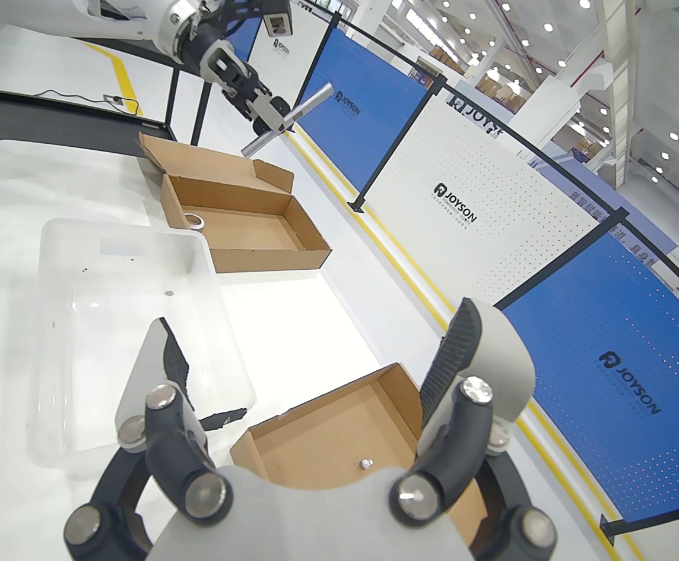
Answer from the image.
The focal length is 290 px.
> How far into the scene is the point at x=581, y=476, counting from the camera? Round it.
162 cm.
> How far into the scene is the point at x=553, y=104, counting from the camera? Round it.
257 cm.
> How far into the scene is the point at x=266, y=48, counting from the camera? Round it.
335 cm.
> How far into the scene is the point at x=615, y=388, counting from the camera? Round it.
150 cm.
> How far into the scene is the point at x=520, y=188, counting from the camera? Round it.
179 cm.
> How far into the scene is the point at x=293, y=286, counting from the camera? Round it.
61 cm.
